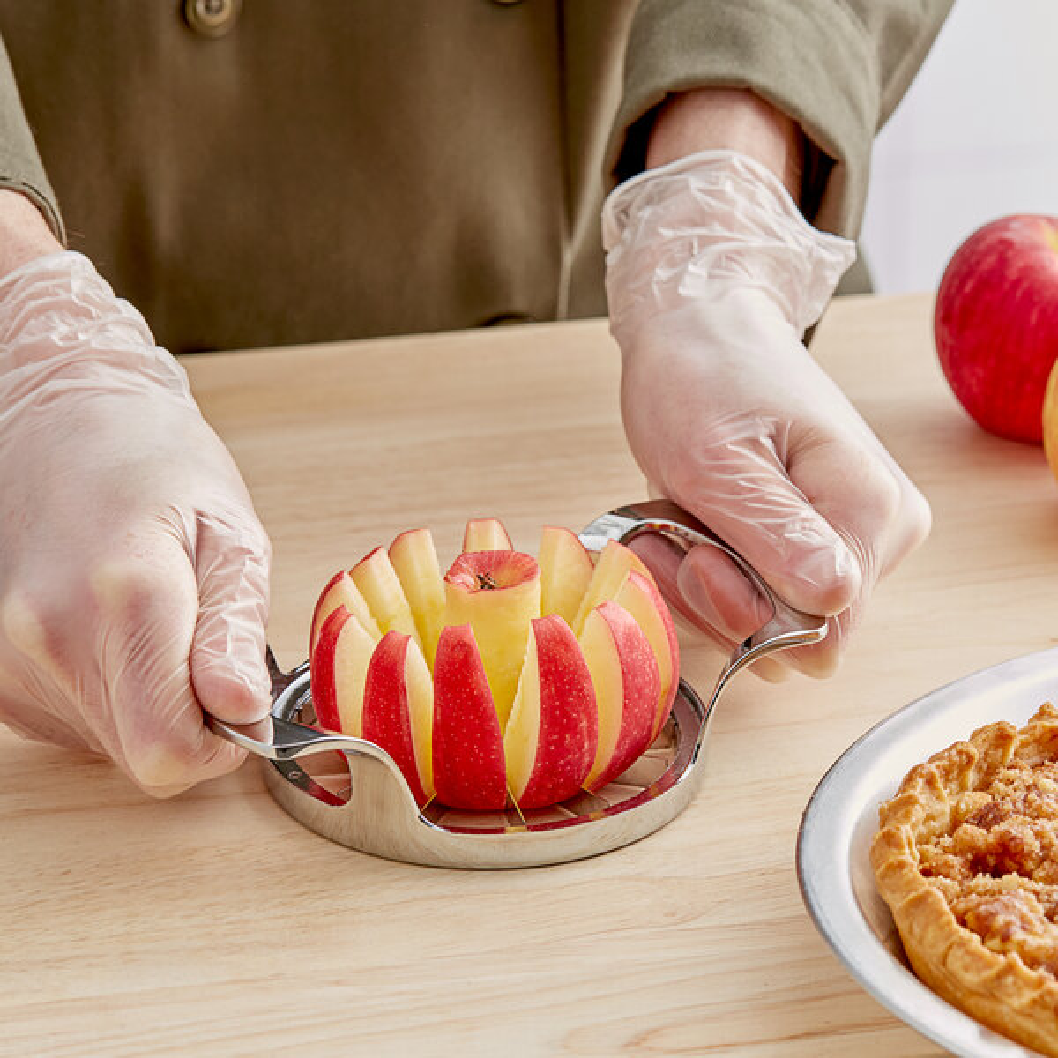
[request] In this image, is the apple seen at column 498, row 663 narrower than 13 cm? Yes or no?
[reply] yes
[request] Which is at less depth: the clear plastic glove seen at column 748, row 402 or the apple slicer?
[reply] That would be the apple slicer.
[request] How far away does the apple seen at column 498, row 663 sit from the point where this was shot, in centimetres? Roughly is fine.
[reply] The apple seen at column 498, row 663 sits about 54 cm away.
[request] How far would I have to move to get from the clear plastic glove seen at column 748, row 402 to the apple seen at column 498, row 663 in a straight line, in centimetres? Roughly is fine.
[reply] Just about 14 cm.
